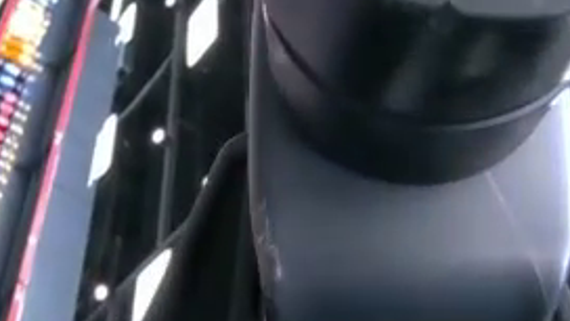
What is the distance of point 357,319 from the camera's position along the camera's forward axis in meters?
0.079

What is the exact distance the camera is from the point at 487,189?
3.09 inches

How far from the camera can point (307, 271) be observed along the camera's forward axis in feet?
0.253

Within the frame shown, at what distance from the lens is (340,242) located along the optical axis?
7.8 cm

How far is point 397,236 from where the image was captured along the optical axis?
0.255 feet

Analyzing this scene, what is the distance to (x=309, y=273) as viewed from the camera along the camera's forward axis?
0.077 meters

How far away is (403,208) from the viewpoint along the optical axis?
0.255 feet

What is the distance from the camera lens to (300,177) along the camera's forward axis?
79mm
